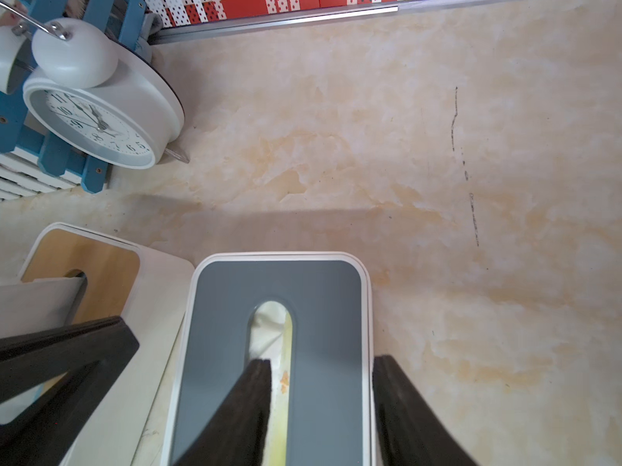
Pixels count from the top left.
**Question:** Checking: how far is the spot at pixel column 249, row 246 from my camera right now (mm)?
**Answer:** 251 mm

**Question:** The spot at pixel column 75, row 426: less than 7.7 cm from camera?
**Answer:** no

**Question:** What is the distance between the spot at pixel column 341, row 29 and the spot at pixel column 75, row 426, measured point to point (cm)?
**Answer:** 38.0 cm

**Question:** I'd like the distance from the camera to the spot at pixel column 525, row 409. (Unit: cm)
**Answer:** 16.9 cm

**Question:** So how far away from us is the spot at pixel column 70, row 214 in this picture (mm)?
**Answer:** 319 mm

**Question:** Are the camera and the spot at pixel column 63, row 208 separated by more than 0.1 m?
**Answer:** yes

